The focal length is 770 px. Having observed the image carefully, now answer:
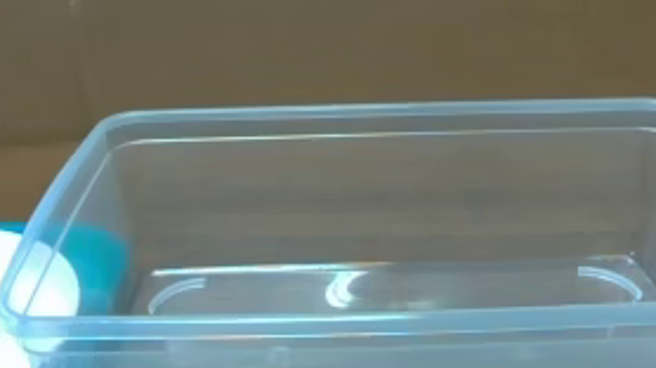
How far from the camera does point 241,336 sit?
25.4 centimetres

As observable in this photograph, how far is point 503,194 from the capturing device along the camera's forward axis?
42.9cm

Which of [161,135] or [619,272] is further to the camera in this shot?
[619,272]

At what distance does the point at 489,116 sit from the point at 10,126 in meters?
0.401

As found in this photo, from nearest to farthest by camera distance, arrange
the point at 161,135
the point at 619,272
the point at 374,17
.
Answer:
the point at 161,135
the point at 619,272
the point at 374,17

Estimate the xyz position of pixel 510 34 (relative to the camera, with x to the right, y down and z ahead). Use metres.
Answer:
(0.142, -0.116, 0.591)

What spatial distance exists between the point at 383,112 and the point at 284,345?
0.184 meters

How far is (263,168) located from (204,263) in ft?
0.230

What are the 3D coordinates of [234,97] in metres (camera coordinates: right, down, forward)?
(-0.074, -0.069, 0.611)

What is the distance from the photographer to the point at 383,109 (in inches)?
16.23

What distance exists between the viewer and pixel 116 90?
0.604 meters

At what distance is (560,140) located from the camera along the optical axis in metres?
0.415

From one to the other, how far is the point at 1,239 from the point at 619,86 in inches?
18.52

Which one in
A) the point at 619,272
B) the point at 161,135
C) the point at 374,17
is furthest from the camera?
the point at 374,17

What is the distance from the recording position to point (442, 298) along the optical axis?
422mm

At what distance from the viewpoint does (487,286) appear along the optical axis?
16.87 inches

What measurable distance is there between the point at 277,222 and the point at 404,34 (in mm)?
224

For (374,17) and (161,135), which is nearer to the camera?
(161,135)

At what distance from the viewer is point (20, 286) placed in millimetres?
278

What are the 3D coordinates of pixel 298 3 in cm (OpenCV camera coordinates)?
(-2.2, -13.6, 57.5)

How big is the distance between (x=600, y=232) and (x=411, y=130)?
0.127m

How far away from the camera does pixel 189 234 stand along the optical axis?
0.436 metres
